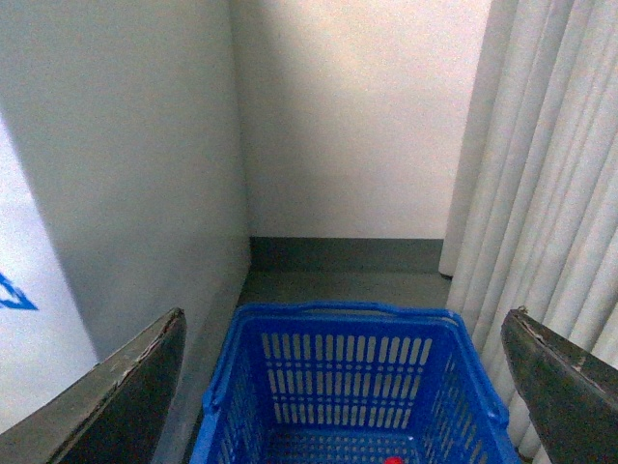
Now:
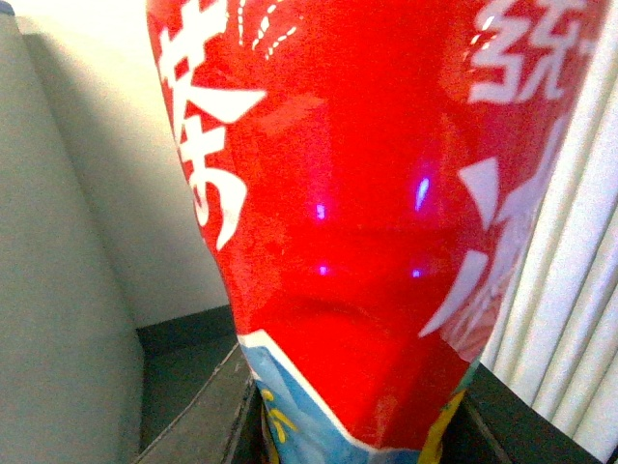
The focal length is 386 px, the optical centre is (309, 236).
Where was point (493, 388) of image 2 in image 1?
on the gripper
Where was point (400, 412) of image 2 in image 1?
out of view
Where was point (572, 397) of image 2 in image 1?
out of view
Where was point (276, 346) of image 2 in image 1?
moved
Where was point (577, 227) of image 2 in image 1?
out of view
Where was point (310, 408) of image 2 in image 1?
out of view
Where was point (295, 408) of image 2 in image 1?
out of view
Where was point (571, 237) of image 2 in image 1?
out of view
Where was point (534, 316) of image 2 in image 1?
out of view
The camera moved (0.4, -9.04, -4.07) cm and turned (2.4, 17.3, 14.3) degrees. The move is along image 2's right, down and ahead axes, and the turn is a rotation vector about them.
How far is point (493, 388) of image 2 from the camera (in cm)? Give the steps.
Match in image 1: it moves with the camera, so can't triangulate
Depth by eye ≈ 7.1 cm
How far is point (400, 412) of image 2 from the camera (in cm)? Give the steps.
Match in image 1: out of view, so can't triangulate
Depth by eye ≈ 6.2 cm
